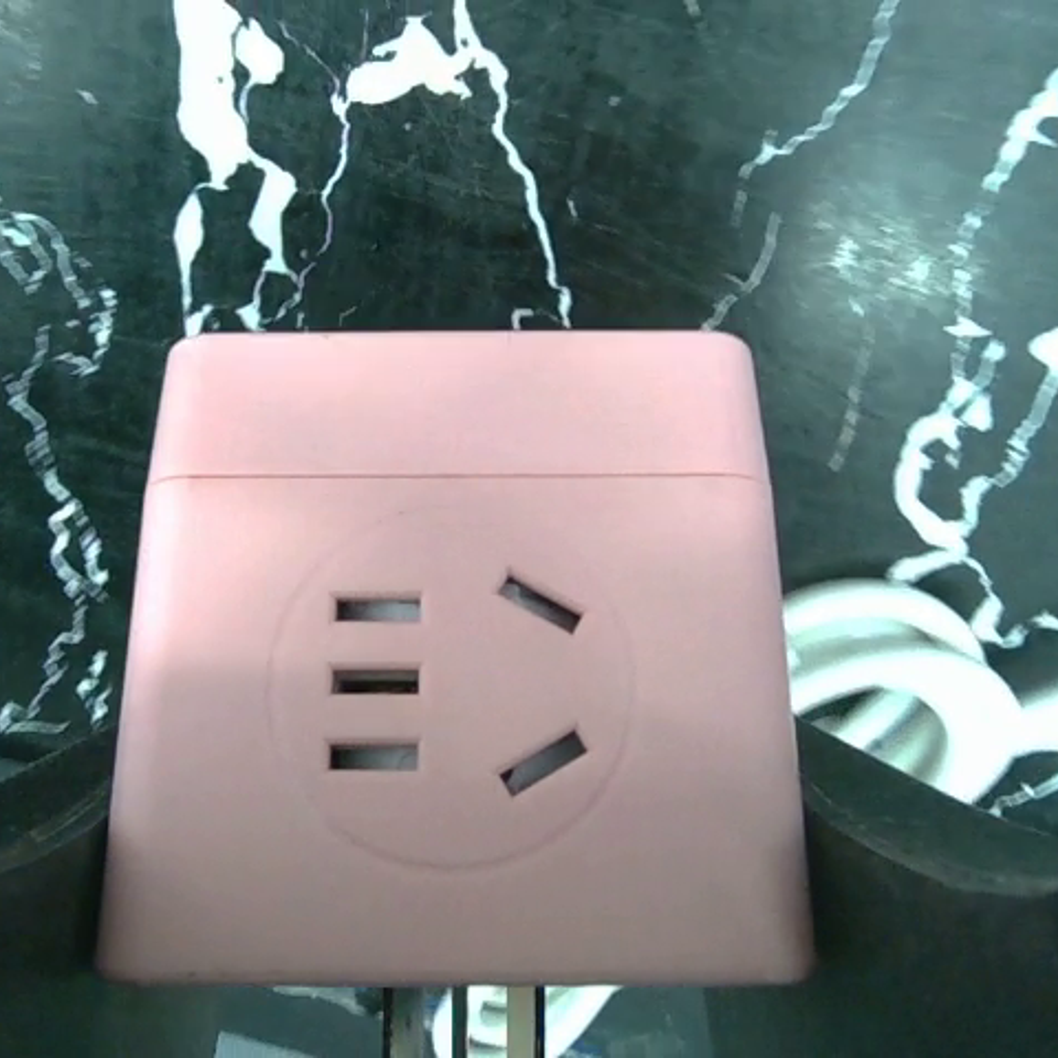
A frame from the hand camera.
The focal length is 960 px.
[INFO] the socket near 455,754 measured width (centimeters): 5.6
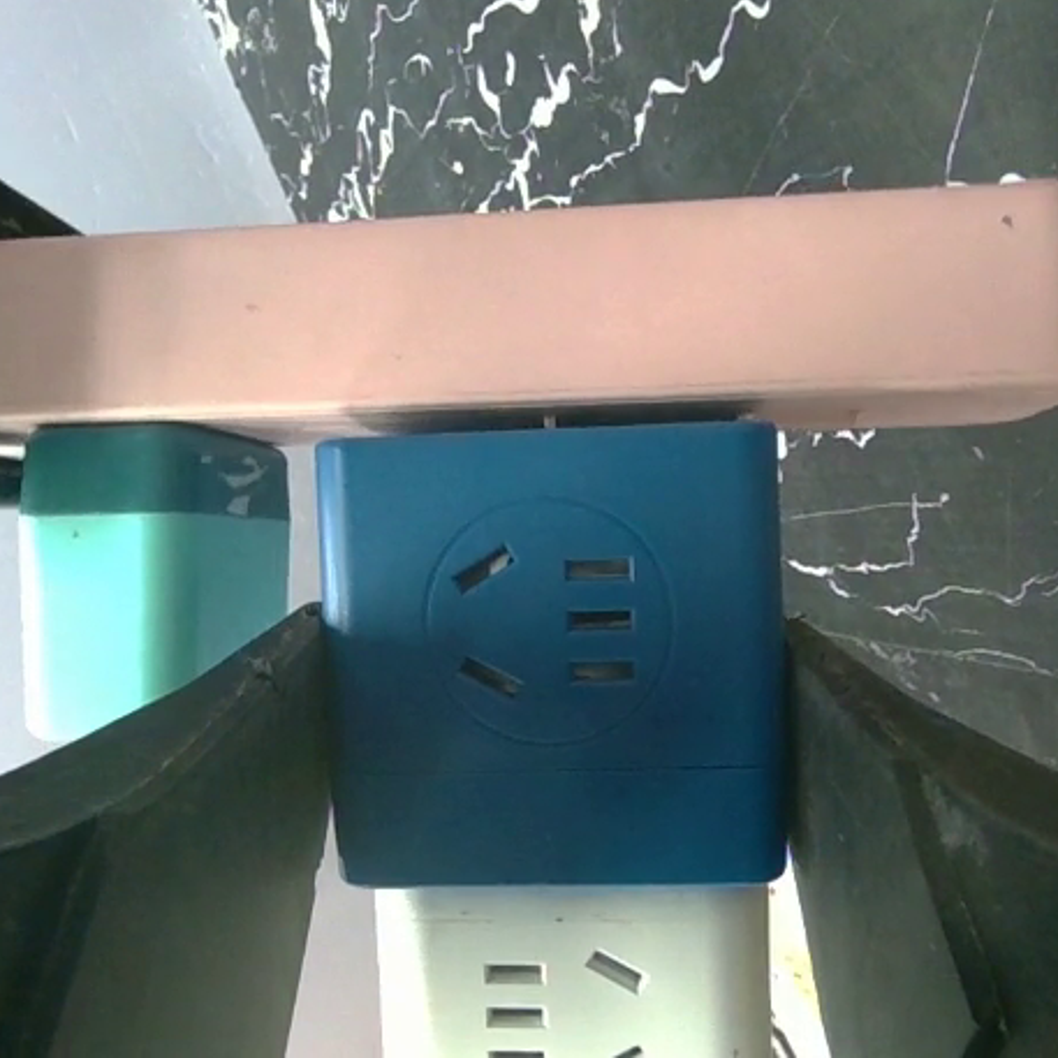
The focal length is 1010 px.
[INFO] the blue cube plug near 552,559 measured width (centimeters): 5.7
